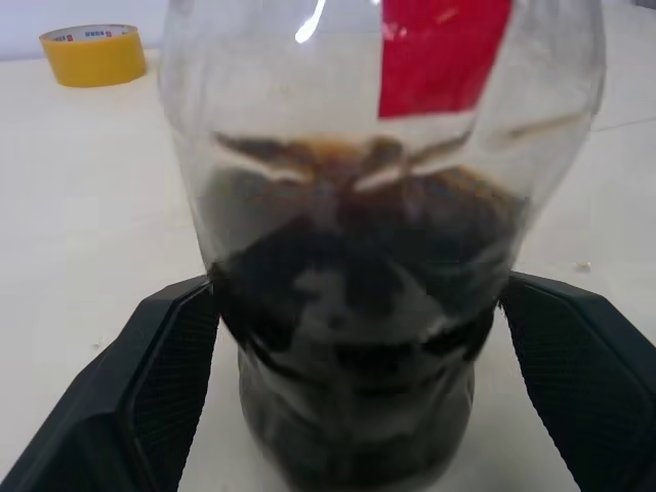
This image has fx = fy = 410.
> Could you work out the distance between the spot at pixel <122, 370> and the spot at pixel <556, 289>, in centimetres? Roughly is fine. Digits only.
8
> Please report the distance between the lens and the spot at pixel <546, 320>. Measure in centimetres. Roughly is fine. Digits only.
7
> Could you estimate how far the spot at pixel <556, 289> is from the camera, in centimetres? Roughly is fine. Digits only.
8
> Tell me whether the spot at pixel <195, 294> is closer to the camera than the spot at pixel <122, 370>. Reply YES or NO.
NO
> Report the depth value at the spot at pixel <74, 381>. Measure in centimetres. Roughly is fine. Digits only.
8
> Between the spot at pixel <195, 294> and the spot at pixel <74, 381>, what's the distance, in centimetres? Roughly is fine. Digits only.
3
